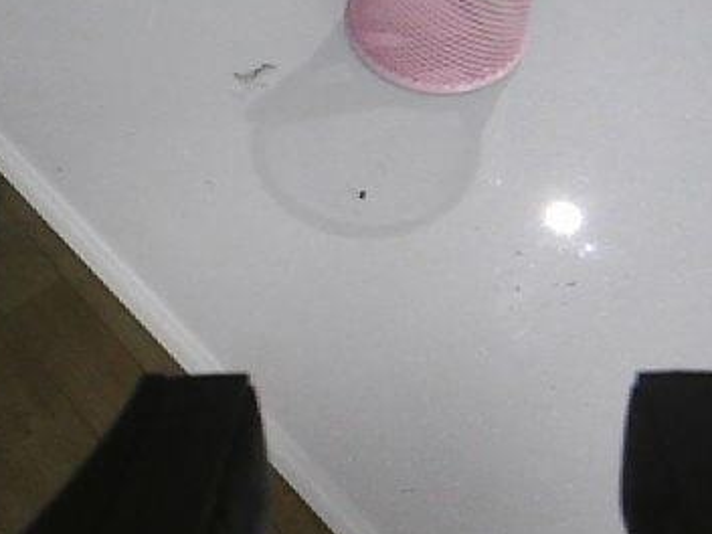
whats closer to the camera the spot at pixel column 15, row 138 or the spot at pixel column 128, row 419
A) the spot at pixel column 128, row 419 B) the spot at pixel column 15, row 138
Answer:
A) the spot at pixel column 128, row 419
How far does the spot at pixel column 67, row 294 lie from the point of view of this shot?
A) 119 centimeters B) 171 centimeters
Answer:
A) 119 centimeters
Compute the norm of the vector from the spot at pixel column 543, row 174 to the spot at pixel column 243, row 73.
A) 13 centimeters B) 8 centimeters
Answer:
A) 13 centimeters
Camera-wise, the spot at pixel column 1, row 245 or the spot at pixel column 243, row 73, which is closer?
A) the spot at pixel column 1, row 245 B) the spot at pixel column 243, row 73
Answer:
B) the spot at pixel column 243, row 73
